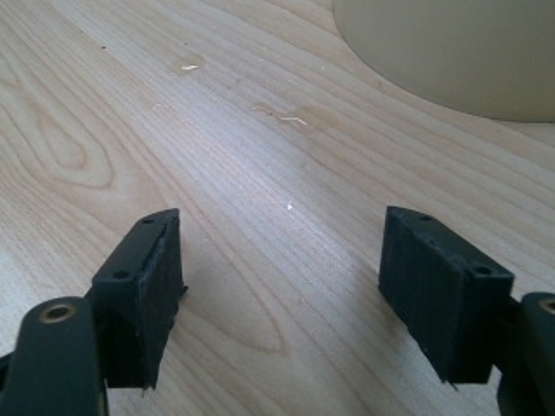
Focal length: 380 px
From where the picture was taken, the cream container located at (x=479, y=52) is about 13 centimeters away.
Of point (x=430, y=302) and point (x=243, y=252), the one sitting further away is point (x=243, y=252).
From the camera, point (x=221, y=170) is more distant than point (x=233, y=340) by 3 centimeters.
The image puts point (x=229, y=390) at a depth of 9 centimeters.
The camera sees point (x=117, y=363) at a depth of 6 centimeters.
